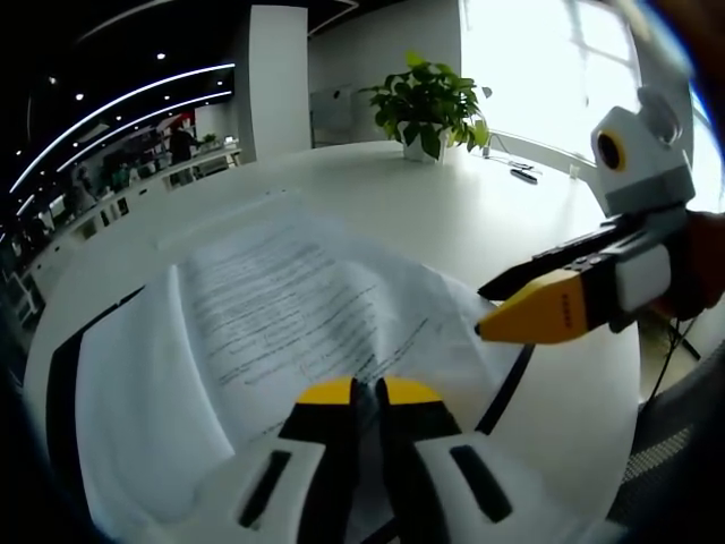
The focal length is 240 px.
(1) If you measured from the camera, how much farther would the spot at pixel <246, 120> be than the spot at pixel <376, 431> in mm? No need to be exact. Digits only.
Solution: 1959
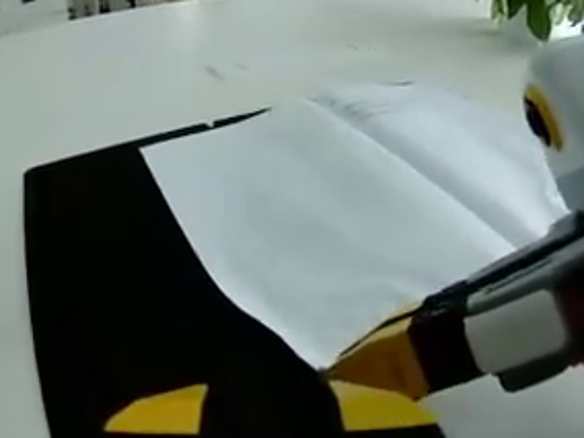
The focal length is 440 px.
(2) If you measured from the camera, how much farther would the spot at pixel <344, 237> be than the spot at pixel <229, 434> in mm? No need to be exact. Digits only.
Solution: 104
